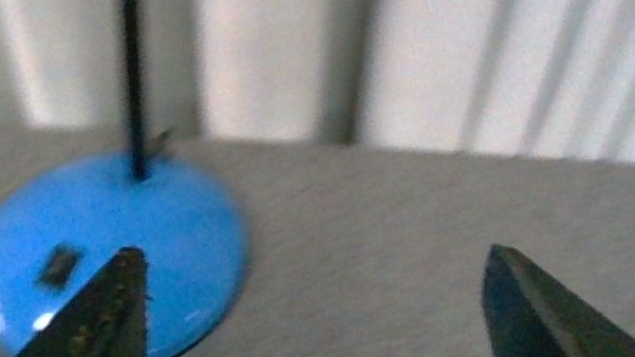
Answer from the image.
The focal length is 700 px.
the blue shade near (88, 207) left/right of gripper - Left
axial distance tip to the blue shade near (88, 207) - 8 in
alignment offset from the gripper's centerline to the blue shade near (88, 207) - Left by 4 in / down by 6 in
